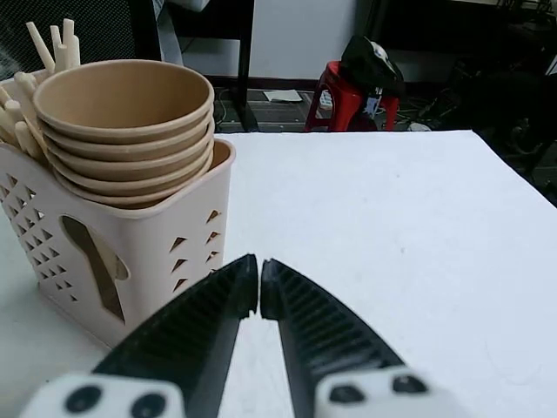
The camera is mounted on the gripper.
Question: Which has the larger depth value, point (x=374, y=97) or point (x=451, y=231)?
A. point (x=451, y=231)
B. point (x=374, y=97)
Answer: B

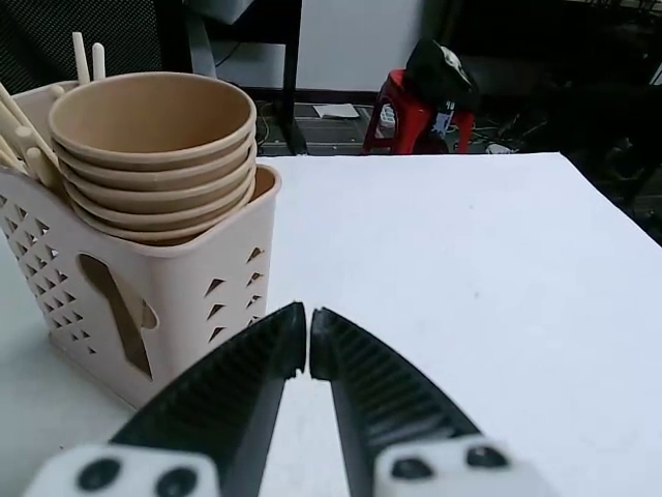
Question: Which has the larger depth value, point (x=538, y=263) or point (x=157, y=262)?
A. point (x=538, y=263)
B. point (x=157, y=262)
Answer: A

